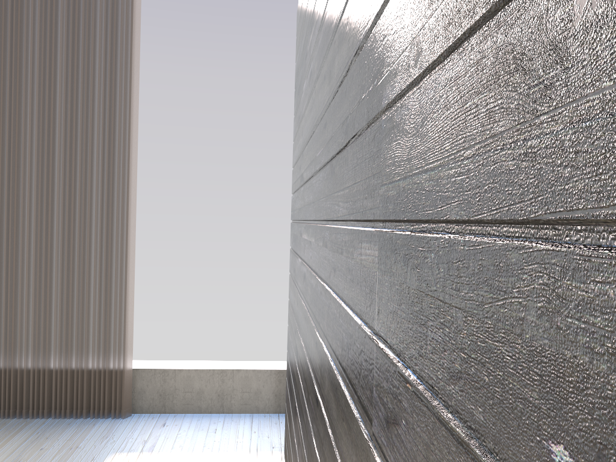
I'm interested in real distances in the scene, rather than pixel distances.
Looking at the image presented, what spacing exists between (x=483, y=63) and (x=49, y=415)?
3264 millimetres

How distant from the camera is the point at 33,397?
2.96m

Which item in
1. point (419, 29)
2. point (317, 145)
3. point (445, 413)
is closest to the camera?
point (445, 413)

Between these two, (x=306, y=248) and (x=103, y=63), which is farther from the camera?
(x=103, y=63)

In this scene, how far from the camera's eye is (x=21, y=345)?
2.94 metres

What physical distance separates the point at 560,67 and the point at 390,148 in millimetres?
323

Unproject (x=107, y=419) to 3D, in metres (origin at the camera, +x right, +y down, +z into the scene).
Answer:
(-1.12, 1.05, 2.97)

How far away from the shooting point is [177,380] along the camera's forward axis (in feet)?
10.1

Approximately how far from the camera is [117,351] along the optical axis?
9.84 ft

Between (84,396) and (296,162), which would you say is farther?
(84,396)

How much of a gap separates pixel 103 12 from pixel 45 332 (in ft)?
5.90

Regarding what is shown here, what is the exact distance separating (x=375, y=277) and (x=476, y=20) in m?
0.34

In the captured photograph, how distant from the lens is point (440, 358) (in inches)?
15.3

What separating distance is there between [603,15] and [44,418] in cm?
336

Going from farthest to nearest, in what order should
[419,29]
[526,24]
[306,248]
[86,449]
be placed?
1. [86,449]
2. [306,248]
3. [419,29]
4. [526,24]

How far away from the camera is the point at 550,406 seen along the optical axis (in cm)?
24

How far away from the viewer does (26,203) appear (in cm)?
294

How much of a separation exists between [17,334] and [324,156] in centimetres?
252

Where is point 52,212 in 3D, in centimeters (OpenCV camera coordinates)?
(-141, -10, 294)

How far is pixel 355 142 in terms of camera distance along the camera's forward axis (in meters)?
0.81

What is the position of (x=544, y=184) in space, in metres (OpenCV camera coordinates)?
(0.11, -0.02, 0.25)

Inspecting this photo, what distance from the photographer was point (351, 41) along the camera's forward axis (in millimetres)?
851

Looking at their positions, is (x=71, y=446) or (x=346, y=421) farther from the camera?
(x=71, y=446)
